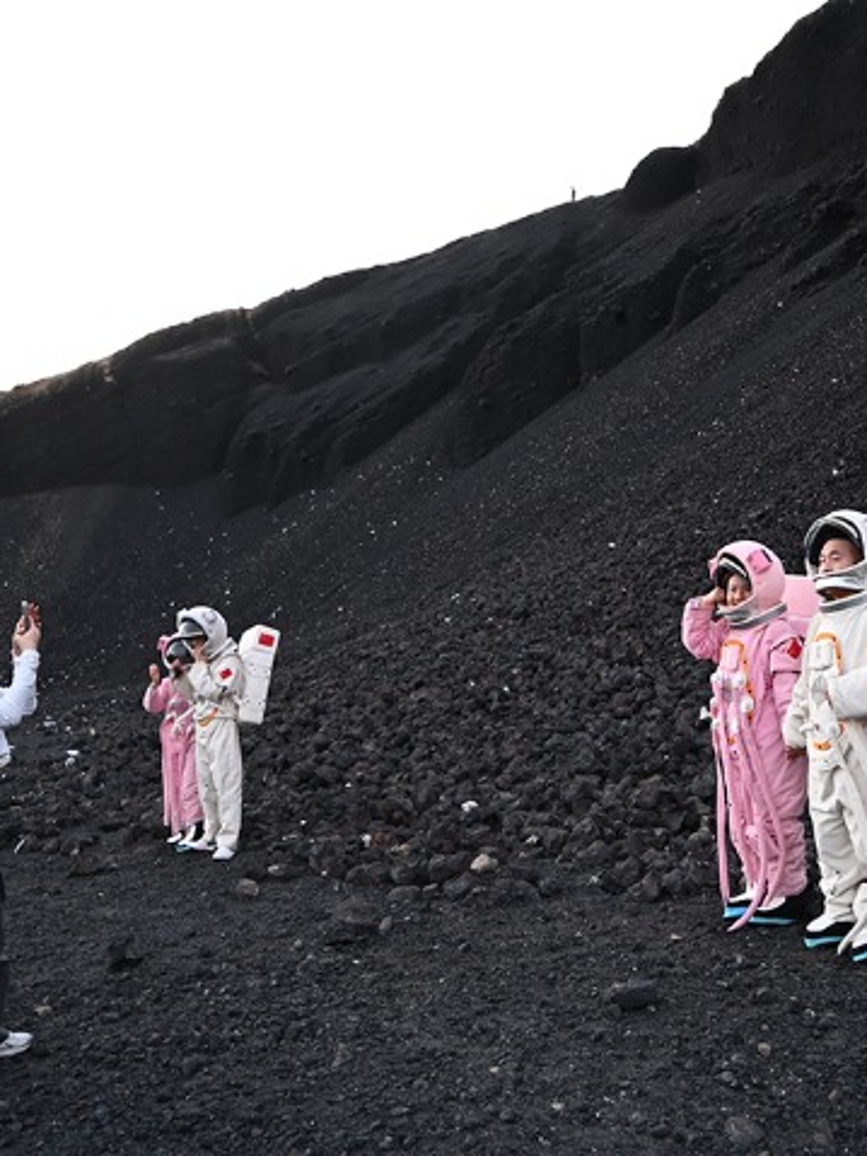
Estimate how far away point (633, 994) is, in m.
4.828
